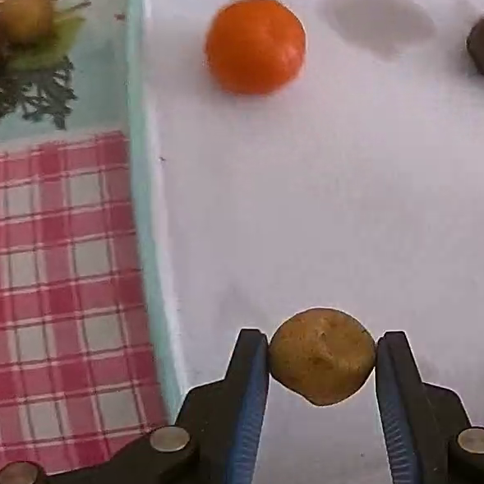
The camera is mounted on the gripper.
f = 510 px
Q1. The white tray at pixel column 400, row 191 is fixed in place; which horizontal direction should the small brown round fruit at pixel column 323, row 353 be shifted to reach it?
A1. right

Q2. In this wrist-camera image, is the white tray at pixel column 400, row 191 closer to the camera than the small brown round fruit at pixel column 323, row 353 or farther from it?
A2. farther

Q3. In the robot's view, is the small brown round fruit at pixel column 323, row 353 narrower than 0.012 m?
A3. No

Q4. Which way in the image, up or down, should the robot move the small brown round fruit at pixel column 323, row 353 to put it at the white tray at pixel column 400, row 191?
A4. up

